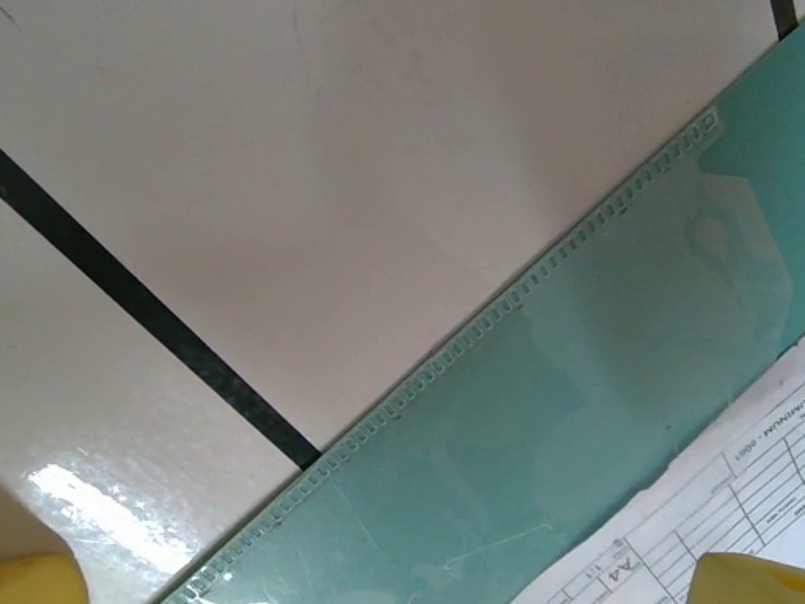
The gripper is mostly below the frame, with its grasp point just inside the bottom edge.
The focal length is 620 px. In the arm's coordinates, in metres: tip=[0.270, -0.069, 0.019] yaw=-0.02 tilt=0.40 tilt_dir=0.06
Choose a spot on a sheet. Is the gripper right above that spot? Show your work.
Sheet: at (753, 496)
Going straight down, the gripper lands at: (355, 535)
Error right in the image ≈ 0.094 m
Error up in the image ≈ -0.017 m, after correcting for the viewing angle (in raw pixels, the point is above the landing spot)
Image right, in the arm's axes = (cos(yaw), sin(yaw)) = (cos(-0.02), sin(-0.02)) = (1.000, -0.020)
Image up, in the arm's axes = (-sin(yaw), cos(yaw)) = (0.020, 1.000)
Move = error right · image right + error up · image up = 0.094 · (1.000, -0.020) + (-0.017) · (0.020, 1.000) = (0.094, -0.019) m
Goal = tip + move = (0.270, -0.069) + (0.094, -0.019) = (0.364, -0.088) m
Distance to move = √(0.094² + (-0.019)²) = 0.096 m
Lined up (within 0.02 m)? 0.096 ≥ 0.02, so no
